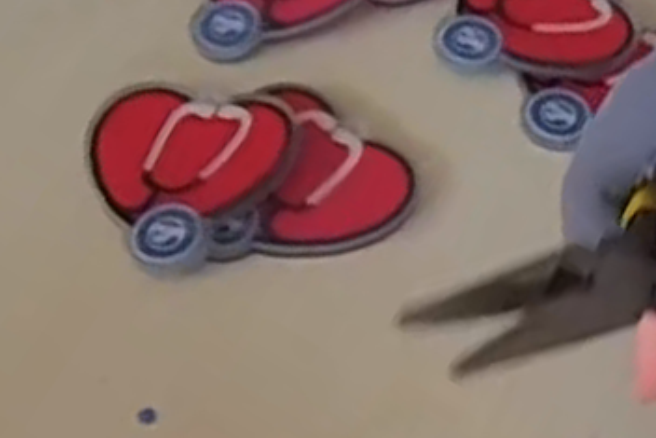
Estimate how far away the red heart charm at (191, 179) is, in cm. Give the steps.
Edges: (87, 165), (291, 165)
Actual size ≈ 5.0 cm
Size in pixels = 291 - 87 = 204 px
Focal length ≈ 1380 px
Distance = focal length · actual size / size in pixels = 1380 · 5.0 / 204 = 33.8 cm
